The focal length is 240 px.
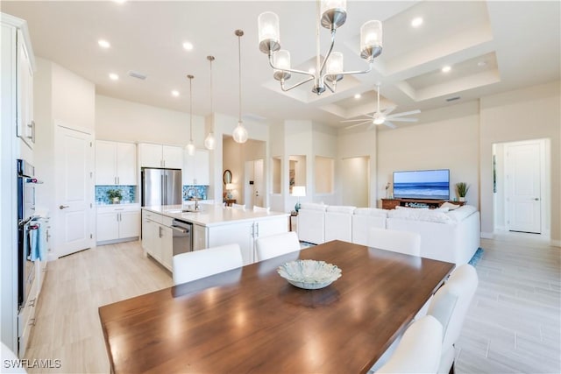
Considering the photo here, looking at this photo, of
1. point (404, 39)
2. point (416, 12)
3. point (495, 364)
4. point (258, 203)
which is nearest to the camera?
point (495, 364)

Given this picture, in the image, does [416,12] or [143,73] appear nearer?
[416,12]

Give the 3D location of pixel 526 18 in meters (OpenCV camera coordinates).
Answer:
(3.05, -2.09, 2.92)

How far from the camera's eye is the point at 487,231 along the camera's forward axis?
5527 mm

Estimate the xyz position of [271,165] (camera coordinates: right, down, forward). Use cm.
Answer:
(-31, -74, 793)

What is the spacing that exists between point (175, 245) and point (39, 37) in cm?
351

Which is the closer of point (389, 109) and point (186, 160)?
point (389, 109)

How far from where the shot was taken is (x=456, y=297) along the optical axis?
1.00 m

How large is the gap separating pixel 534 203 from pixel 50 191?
10357mm

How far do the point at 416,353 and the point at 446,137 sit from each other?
7.23 metres

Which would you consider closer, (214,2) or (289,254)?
(289,254)

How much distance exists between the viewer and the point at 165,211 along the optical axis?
339 centimetres

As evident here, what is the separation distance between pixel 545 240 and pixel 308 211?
17.5ft

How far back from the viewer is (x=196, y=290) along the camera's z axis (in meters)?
1.22

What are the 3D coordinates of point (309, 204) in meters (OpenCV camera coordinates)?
(0.61, 0.37, 4.91)

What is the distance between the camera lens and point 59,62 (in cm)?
396

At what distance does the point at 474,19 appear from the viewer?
3.33 m

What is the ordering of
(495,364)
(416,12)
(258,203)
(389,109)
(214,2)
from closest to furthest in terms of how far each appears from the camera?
(495,364) → (214,2) → (416,12) → (389,109) → (258,203)

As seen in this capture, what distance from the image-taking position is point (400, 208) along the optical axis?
391 cm

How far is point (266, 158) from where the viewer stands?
7.86 meters

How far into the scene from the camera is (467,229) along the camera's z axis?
365 centimetres

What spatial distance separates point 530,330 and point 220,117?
680 cm

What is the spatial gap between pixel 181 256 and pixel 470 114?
7.36m
